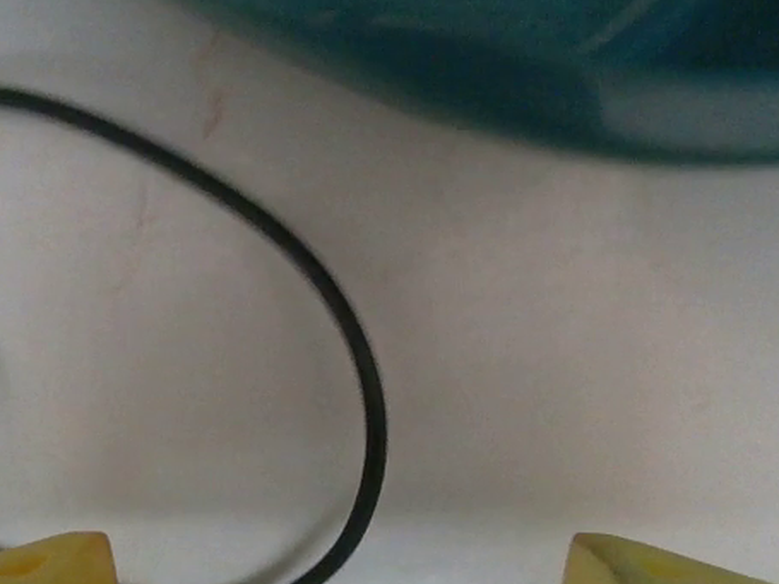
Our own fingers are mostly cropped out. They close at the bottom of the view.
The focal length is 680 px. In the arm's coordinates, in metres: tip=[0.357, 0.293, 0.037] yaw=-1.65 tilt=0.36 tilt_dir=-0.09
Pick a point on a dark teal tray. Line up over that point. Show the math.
Dark teal tray: at (558, 21)
Spot straight below the gripper: (340, 517)
Offset right in the image ≈ 0.033 m
Offset up in the image ≈ 0.079 m
Image right, in the arm's axes = (cos(yaw), sin(yaw)) = (cos(-1.65), sin(-1.65)) = (-0.079, -0.997)
Image up, in the arm's axes = (-sin(yaw), cos(yaw)) = (0.997, -0.079)
Move = offset right × image right + offset up × image up = 0.033 × (-0.079, -0.997) + 0.079 × (0.997, -0.079) = (0.076, -0.039) m
New position = tip + move = (0.357, 0.293) + (0.076, -0.039) = (0.433, 0.254) m
Length of the move = √(0.076² + (-0.039)²) = 0.085 m
Lined up before moving (within 0.02 m)? 0.085 ≥ 0.02, so no
